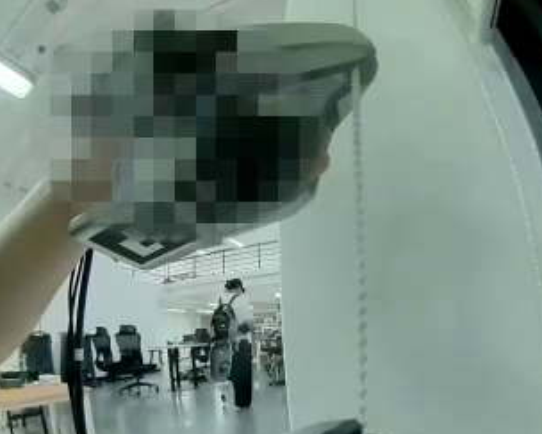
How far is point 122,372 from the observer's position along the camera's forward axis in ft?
11.699

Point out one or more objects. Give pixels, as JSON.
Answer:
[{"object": "chain", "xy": [362, 274]}]

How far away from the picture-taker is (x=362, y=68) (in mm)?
152

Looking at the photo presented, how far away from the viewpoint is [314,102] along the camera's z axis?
0.536 ft

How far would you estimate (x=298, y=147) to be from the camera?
0.526 ft
